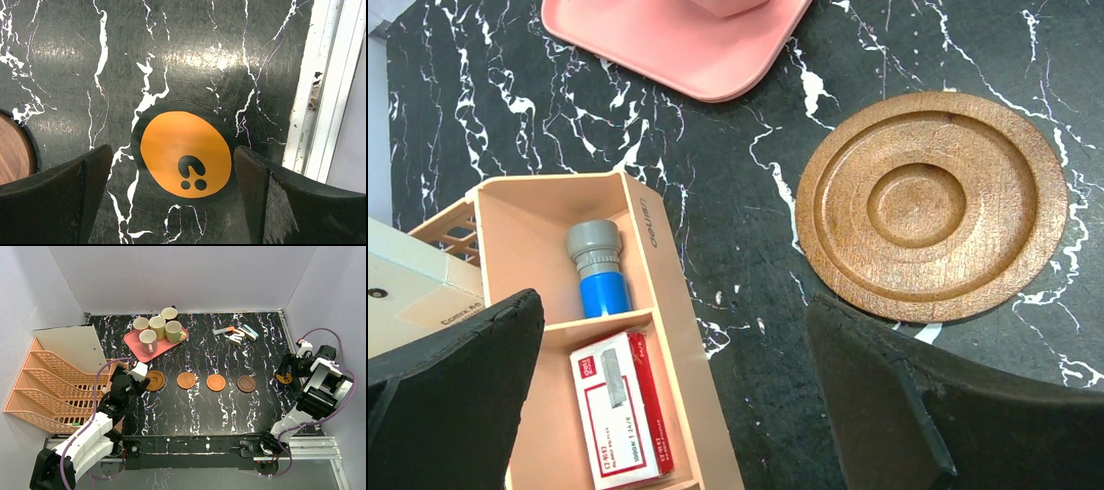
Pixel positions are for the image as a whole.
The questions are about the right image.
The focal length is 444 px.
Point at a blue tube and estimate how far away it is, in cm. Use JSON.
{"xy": [602, 291], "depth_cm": 25.2}
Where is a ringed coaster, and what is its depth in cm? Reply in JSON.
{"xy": [933, 203], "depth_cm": 20.1}
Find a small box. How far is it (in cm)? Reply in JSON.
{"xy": [617, 414], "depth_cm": 21.4}
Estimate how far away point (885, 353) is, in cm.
9.5
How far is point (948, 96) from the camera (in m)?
0.203
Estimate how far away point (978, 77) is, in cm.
20.8
